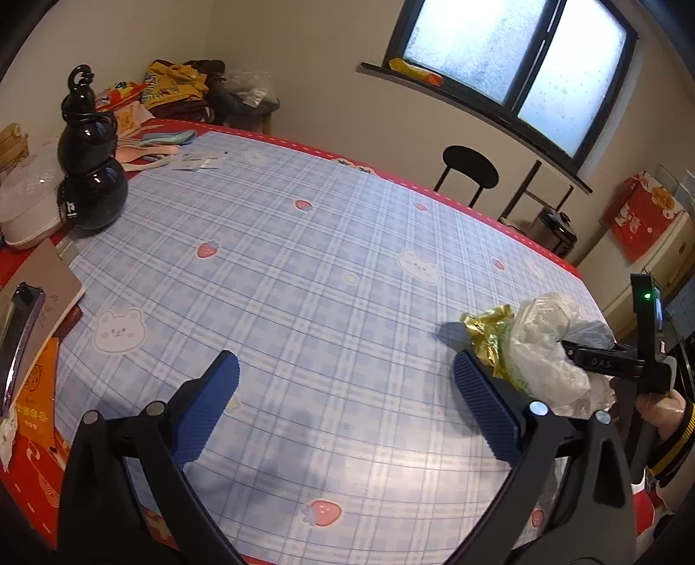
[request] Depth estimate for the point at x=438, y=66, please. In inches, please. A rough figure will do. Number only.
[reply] 37
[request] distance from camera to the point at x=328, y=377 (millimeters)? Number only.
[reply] 232
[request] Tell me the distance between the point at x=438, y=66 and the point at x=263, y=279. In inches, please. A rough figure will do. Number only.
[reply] 53
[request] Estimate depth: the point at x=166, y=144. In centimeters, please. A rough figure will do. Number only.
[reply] 40
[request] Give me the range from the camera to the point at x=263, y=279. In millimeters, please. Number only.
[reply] 282
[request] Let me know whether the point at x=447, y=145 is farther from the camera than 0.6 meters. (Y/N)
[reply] Y.
